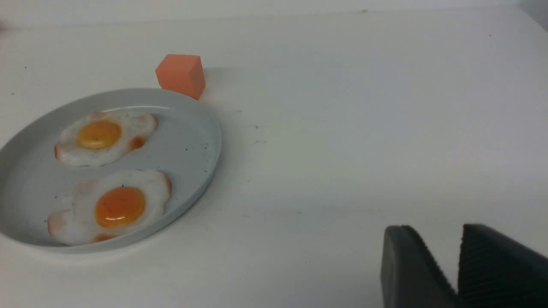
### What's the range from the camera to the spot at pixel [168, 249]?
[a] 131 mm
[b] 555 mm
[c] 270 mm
c

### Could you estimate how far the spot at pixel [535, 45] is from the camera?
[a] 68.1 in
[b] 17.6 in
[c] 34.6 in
b

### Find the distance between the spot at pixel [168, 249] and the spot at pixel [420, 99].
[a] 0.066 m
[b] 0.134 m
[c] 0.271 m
c

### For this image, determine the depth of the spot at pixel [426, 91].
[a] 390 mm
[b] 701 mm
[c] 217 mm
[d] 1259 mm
a

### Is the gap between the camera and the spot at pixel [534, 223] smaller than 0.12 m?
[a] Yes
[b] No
b

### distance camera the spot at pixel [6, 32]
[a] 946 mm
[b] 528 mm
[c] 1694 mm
b

